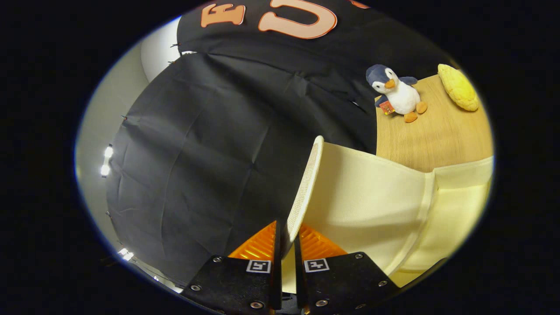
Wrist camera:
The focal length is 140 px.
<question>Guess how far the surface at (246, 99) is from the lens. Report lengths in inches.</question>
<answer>25.6 inches.</answer>
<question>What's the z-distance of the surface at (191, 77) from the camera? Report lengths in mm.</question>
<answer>Approximately 542 millimeters.</answer>
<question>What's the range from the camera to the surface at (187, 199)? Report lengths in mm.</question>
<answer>Depth: 519 millimeters.</answer>
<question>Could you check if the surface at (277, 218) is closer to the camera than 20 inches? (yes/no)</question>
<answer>no</answer>
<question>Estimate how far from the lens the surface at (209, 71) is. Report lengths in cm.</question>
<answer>The depth is 56.1 centimeters.</answer>
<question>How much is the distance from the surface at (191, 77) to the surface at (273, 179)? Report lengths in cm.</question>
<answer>Just about 81.7 centimeters.</answer>
